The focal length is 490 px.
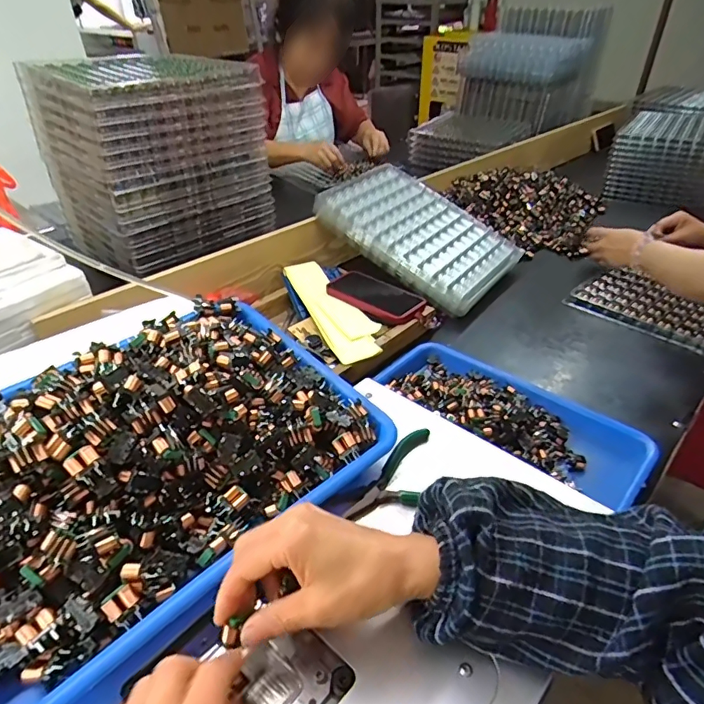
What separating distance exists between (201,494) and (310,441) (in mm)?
88

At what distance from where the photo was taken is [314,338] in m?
0.75

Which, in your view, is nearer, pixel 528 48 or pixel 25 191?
pixel 528 48

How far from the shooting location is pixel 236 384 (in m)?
0.39

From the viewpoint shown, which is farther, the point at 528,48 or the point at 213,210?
the point at 528,48

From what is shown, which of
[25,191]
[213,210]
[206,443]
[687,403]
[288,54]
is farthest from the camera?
[25,191]

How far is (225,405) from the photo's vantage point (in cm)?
36.1

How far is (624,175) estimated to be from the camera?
4.192 feet

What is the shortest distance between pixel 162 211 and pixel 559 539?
0.82 metres

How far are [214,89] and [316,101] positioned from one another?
2.824 feet

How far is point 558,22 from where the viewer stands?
1682mm

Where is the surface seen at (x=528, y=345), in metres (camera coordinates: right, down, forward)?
(0.286, -0.010, 0.790)

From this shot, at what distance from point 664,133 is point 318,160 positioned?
911 mm

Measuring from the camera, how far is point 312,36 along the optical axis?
1.37 meters

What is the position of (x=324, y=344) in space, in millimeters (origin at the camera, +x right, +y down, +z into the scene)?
(-42, -12, 746)

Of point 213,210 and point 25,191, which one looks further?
point 25,191

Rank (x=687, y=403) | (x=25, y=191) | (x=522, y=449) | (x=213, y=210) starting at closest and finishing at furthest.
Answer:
1. (x=522, y=449)
2. (x=687, y=403)
3. (x=213, y=210)
4. (x=25, y=191)

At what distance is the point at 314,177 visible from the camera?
4.807 feet

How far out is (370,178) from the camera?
1003 millimetres

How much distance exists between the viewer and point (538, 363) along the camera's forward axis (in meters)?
0.75

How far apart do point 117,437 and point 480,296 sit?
0.68 m

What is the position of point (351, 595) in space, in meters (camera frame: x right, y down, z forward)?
(-0.001, 0.129, 0.259)

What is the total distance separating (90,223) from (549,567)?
942 millimetres
